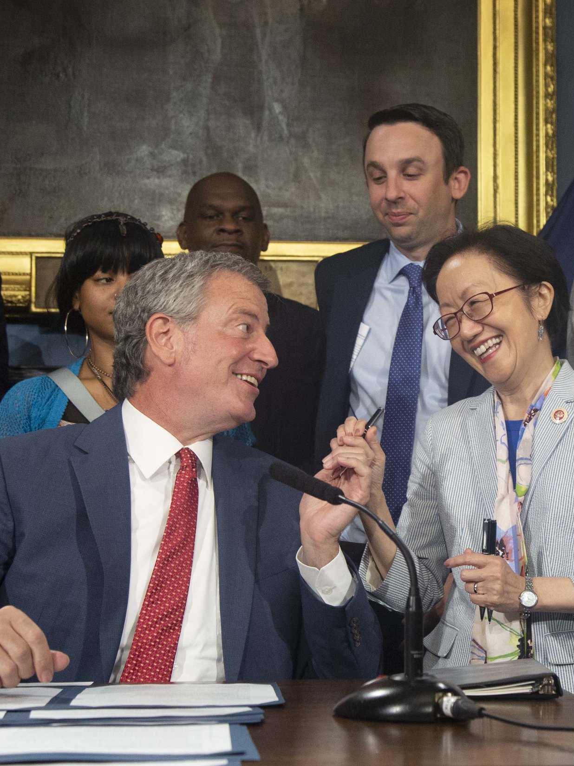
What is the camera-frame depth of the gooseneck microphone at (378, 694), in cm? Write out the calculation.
Edge pixels: (272, 465), (477, 715)
Physical span parallel to the image plane ≈ 46.4 cm
Span in pixels = √((477 − 272)² + (715 − 465)²) = 323 px
Focal length ≈ 1080 px
Distance = focal length × physical span ÷ span in pixels = 1080 × 46.4 ÷ 323 = 155.1 cm
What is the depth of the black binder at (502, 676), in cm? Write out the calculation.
Edge pixels: (427, 672), (562, 693)
Physical span parallel to the image plane ≈ 21.4 cm
Span in pixels = √((562 − 427)² + (693 − 672)²) = 137 px
Distance = focal length × physical span ÷ span in pixels = 1080 × 21.4 ÷ 137 = 168.7 cm
